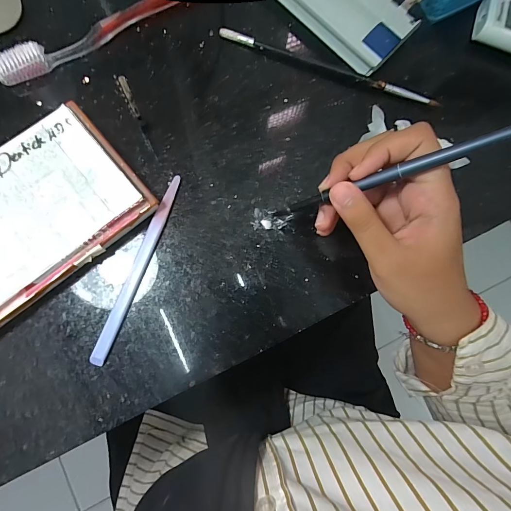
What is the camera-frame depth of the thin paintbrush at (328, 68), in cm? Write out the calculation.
Edge pixels: (218, 32), (438, 105)
Physical span parallel to the image plane ≈ 18.7 cm
Span in the image = √((438 - 218)² + (105 - 32)²) = 232 px
Focal length ≈ 320 px
Depth = focal length · physical span / span in the image = 320 · 18.7 / 232 = 25.8 cm
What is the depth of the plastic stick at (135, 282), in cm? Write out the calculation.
Edge pixels: (180, 176), (95, 366)
Physical span parallel to the image plane ≈ 14.6 cm
Span in the image = √((180 - 95)² + (366 - 176)²) = 208 px
Depth = focal length · physical span / span in the image = 320 · 14.6 / 208 = 22.5 cm
